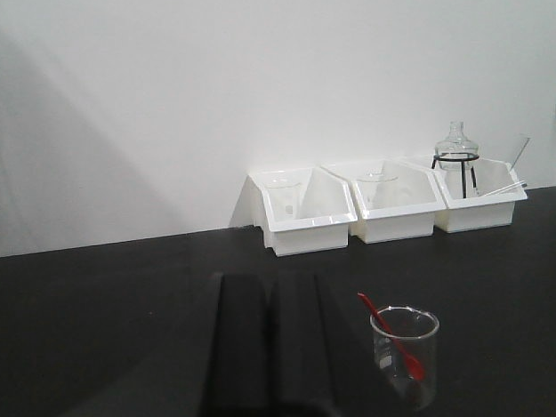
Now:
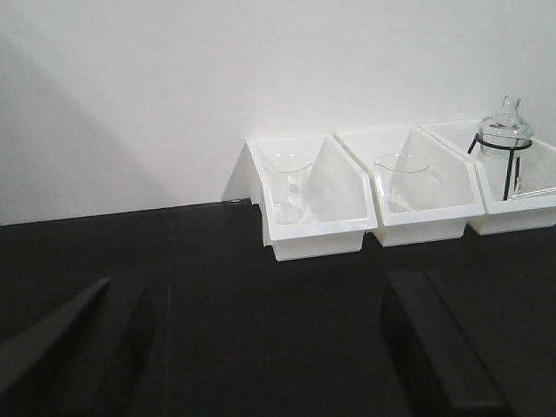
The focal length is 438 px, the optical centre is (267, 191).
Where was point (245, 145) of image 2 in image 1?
[247, 177]
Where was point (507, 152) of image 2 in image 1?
[459, 163]
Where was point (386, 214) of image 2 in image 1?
[364, 210]
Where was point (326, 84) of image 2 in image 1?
[310, 125]
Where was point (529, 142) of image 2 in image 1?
[477, 156]
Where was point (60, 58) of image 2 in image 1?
[102, 109]
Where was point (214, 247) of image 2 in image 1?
[224, 252]
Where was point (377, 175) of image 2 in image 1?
[355, 182]
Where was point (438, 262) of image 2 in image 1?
[412, 249]
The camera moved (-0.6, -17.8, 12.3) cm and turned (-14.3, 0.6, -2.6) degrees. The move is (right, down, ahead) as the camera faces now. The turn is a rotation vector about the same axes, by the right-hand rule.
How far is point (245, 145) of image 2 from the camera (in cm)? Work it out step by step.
In image 1: (247, 177)
Lens distortion: small
With the camera's turn undone = (247, 177) rotated by (14.3, -0.6, 2.6) degrees = (245, 63)
Shift in y = 63 - 145 = -82 px
Pixels from centre = 63 - 191 = -128 px
Depth = (focal length * move down - pixels from centre * move ahead) / shift = (438 * (-17.8) - (-128) * 12.3) / (-82) = (-7796.4 - (-1574.4)) / (-82) = -6222 / (-82) = 75.9 cm
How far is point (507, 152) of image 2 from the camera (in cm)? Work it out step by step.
In image 1: (459, 163)
Lens distortion: small
With the camera's turn undone = (459, 163) rotated by (14.3, -0.6, 2.6) degrees = (466, 59)
Shift in y = 59 - 152 = -93 px
Pixels from centre = 59 - 191 = -132 px
Depth = (focal length * move down - pixels from centre * move ahead) / shift = (438 * (-17.8) - (-132) * 12.3) / (-93) = (-7796.4 - (-1623.6)) / (-93) = -6172.8 / (-93) = 66.4 cm
